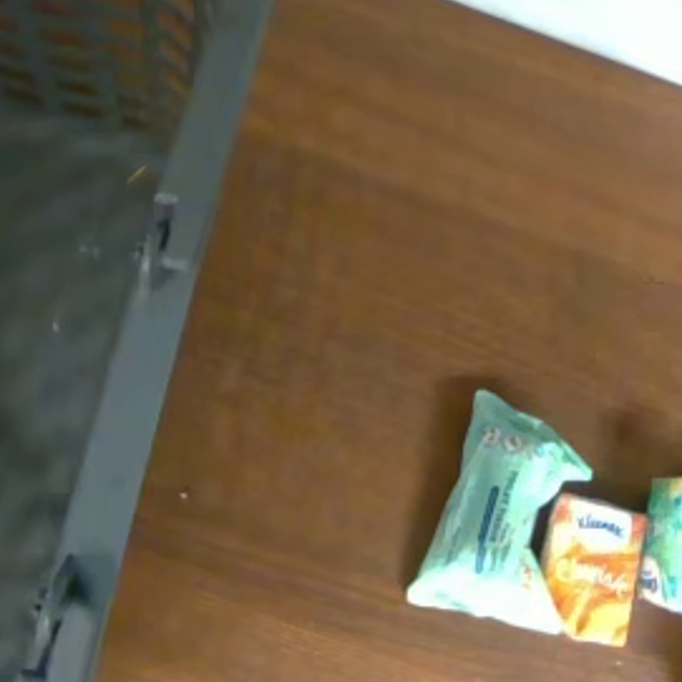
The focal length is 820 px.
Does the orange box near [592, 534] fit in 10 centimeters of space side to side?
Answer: yes
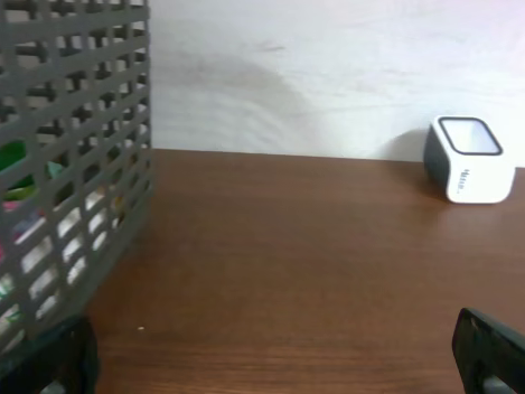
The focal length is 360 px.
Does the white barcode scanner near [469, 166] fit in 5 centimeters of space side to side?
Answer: no
